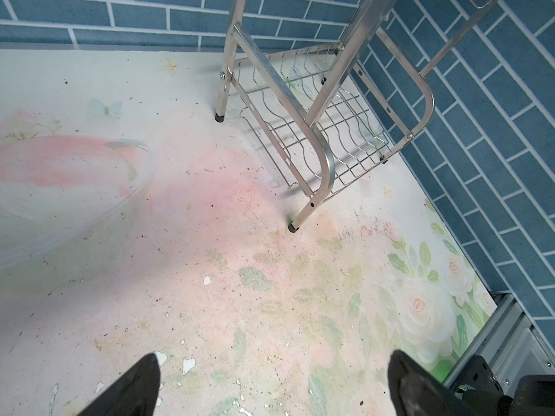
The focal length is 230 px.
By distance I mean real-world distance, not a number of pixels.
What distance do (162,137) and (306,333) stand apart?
351 millimetres

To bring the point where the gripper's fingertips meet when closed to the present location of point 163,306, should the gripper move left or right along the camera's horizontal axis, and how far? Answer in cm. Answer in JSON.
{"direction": "left", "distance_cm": 13.6}

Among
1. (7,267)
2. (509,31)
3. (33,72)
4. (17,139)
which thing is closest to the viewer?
(7,267)

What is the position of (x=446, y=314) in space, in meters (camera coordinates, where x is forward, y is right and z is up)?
(0.437, 0.322, -0.190)

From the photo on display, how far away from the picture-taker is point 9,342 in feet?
0.70

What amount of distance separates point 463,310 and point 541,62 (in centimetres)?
43.0

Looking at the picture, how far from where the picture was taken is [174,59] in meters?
0.44

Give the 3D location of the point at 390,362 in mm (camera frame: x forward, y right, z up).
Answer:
(89, 44, -57)

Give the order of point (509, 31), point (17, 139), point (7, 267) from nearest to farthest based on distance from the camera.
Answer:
point (7, 267), point (17, 139), point (509, 31)

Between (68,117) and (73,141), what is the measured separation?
0.125 feet

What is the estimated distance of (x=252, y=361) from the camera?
285 millimetres

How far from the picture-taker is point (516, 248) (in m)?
0.50

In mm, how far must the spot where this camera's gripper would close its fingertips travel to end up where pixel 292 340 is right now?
251

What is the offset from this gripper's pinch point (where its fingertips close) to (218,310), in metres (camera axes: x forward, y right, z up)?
(0.202, -0.076, -0.069)

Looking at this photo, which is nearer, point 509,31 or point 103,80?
point 103,80

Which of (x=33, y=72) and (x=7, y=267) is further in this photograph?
(x=33, y=72)

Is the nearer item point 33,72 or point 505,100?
point 33,72

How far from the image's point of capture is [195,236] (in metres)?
0.32

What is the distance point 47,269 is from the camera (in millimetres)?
248

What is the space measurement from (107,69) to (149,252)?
29.0 centimetres

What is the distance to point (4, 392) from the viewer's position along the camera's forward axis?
20.0cm

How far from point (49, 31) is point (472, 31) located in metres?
0.73

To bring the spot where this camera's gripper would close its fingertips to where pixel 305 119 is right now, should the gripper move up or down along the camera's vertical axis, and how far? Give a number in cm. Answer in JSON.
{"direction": "up", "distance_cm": 14.9}

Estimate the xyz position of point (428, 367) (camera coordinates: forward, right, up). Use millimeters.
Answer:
(376, 251, -248)

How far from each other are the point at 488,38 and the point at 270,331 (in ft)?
2.05

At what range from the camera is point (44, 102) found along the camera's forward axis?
322 millimetres

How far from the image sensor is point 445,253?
19.89 inches
